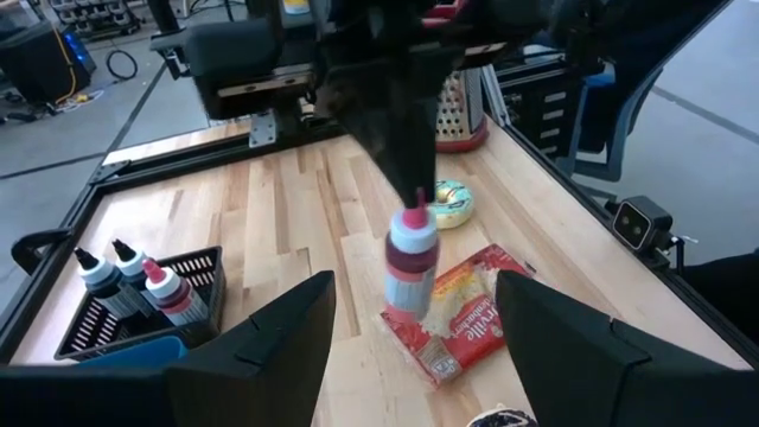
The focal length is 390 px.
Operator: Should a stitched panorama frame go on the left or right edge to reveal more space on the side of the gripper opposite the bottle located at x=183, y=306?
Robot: right
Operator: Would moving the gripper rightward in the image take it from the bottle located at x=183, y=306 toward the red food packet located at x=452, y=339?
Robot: yes
